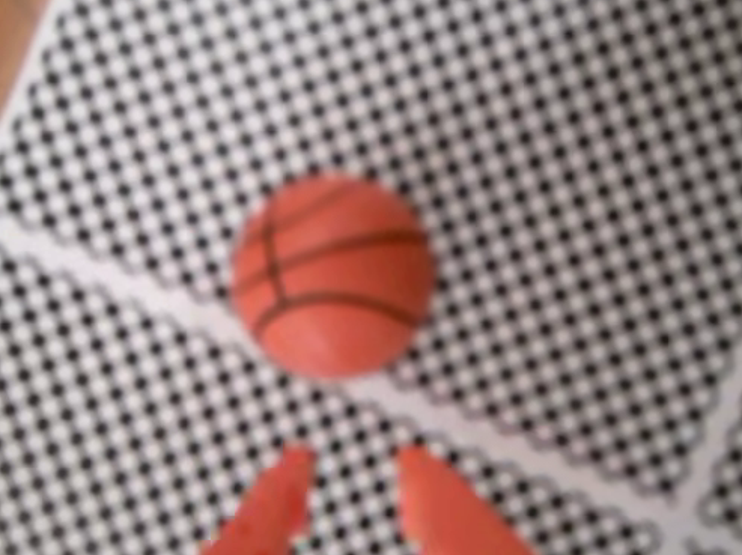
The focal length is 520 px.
Question: For my lab report, what is the width of the basketball at (333, 277), in cm? Reply in plain English.
Answer: 5.2 centimeters

Question: Report the depth value at the basketball at (333, 277). I need it in cm. Reply in plain English.
Answer: About 12.4 centimeters.

